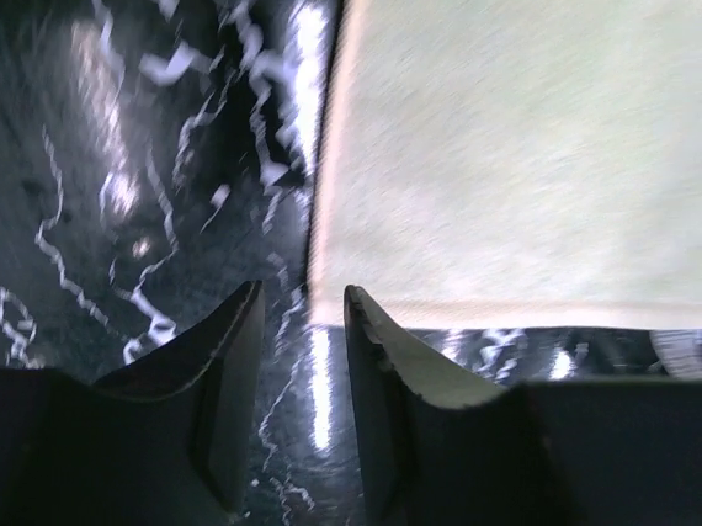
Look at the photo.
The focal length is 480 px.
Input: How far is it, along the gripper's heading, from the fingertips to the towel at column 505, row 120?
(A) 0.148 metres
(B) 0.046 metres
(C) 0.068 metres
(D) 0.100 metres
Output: (C)
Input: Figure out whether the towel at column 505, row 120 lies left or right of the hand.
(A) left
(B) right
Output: (B)
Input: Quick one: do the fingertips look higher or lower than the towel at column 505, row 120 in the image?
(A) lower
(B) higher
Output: (A)
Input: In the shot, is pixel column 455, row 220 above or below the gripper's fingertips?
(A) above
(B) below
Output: (A)
